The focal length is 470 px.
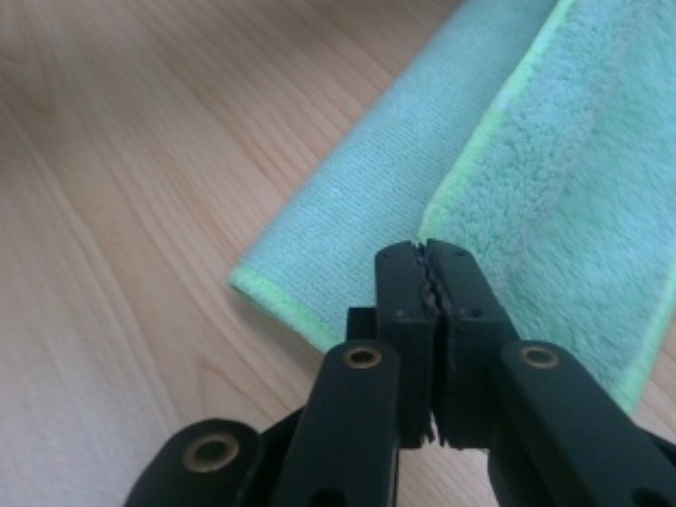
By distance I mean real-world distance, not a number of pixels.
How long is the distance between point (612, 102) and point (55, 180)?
0.23m

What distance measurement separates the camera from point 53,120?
0.22 meters

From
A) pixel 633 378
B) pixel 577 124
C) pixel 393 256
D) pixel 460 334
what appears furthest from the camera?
pixel 577 124

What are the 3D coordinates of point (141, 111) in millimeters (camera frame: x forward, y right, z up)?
(214, -85, 62)

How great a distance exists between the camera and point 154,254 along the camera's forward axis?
18.0 centimetres

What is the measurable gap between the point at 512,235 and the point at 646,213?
2.23 inches

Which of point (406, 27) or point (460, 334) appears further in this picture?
point (406, 27)

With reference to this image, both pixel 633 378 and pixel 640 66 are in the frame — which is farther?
pixel 640 66

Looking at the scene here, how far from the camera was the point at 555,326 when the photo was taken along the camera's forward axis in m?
0.14

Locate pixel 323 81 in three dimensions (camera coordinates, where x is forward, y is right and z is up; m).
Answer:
(0.212, -0.006, 0.077)

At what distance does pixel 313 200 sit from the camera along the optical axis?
0.18m

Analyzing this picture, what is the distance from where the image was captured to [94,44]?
0.24m

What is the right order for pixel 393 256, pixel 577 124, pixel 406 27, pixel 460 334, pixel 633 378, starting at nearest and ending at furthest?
pixel 460 334
pixel 393 256
pixel 633 378
pixel 577 124
pixel 406 27

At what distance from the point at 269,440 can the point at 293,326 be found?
3.71 inches

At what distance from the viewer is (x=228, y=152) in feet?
0.65

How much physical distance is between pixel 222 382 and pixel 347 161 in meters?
0.09

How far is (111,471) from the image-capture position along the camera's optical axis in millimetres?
148

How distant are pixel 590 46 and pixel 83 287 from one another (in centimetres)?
21.0

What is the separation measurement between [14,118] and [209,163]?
9.5 cm

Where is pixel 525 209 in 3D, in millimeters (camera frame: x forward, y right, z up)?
(155, 64, 15)

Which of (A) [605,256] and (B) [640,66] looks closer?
(A) [605,256]

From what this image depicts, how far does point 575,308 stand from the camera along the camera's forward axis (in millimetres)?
147

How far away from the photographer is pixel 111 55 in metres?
0.23
